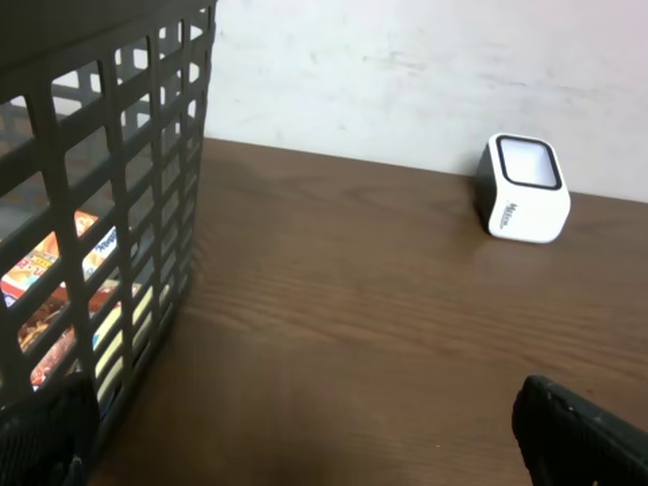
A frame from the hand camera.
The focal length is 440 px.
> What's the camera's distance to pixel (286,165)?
The estimated depth of pixel (286,165) from the camera is 606 mm.
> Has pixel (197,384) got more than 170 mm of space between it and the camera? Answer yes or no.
Yes
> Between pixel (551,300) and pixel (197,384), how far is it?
The direct distance between pixel (197,384) and pixel (551,300) works out to 356 mm.
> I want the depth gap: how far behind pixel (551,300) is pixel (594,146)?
Seen from the camera, pixel (594,146) lies further off than pixel (551,300) by about 171 mm.
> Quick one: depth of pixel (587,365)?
The camera sees pixel (587,365) at a depth of 394 mm.
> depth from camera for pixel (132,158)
Relative to the camera, pixel (132,158) sits at a depth of 201 mm.
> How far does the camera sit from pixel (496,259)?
Pixel (496,259) appears at a camera distance of 499 mm.
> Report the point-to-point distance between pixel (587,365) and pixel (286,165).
From pixel (587,365) to pixel (286,165) it is 414 mm.
